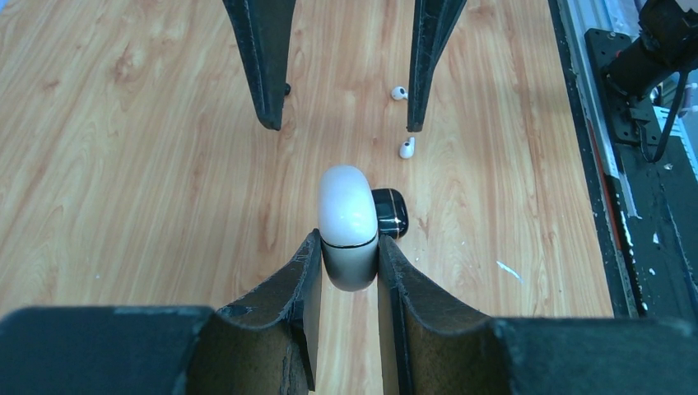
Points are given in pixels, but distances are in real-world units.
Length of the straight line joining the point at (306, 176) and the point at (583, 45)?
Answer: 18 inches.
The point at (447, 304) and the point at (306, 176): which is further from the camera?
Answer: The point at (306, 176).
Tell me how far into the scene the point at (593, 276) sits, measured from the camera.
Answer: 15 inches.
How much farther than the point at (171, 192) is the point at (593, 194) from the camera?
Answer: 3 inches.
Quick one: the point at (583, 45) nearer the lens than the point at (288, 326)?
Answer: No.
